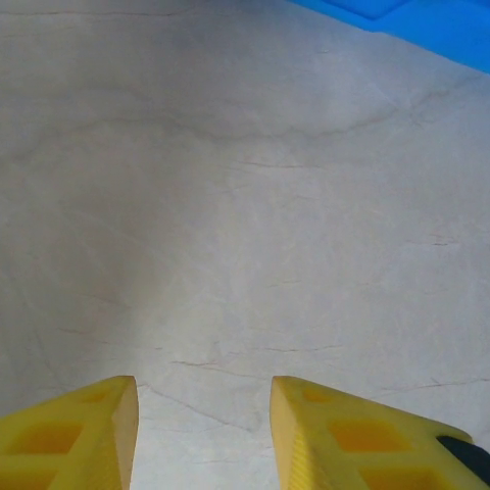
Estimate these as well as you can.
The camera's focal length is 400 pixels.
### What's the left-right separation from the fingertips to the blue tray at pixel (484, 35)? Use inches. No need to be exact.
Right by 4 inches.

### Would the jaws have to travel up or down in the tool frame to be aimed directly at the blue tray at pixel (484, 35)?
Up.

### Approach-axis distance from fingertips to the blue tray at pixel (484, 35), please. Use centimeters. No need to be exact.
11 centimeters.

